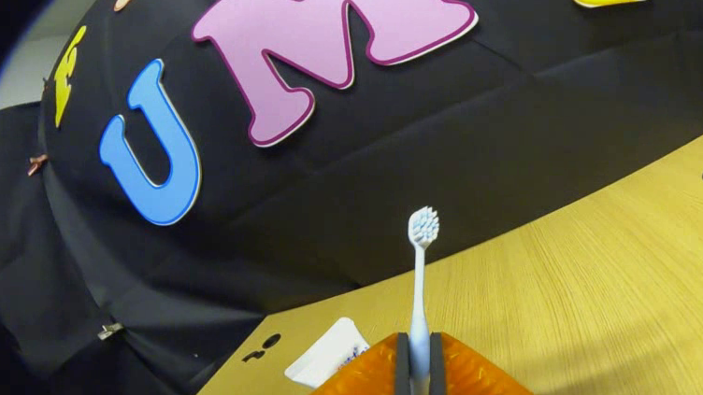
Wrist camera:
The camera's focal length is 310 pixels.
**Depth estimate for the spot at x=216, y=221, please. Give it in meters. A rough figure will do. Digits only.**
0.53

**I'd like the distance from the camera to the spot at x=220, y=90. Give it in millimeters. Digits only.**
406

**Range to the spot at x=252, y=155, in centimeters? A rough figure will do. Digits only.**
44

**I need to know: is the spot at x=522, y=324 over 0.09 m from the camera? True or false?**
True.

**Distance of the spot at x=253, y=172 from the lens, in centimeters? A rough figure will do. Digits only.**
45

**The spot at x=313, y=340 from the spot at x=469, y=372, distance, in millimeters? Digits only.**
416

